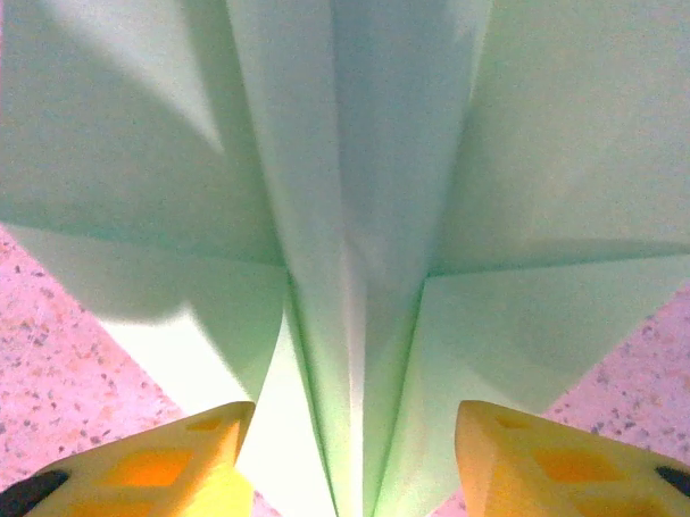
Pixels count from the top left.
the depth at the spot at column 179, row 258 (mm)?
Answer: It's roughly 105 mm from the lens.
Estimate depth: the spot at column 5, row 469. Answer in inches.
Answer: Somewhere near 5 in.
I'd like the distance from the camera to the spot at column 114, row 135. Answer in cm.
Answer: The camera is 10 cm from the spot at column 114, row 135.
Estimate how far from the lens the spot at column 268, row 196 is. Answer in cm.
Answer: 10 cm or so.
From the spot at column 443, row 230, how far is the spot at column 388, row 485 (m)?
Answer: That's roughly 0.07 m.
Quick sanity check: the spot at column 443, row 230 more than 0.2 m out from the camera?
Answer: No.
